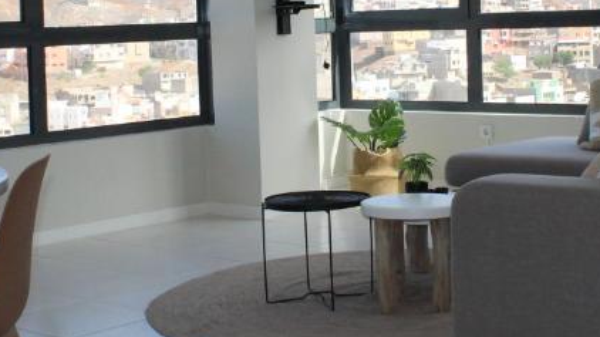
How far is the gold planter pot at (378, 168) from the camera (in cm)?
726.6
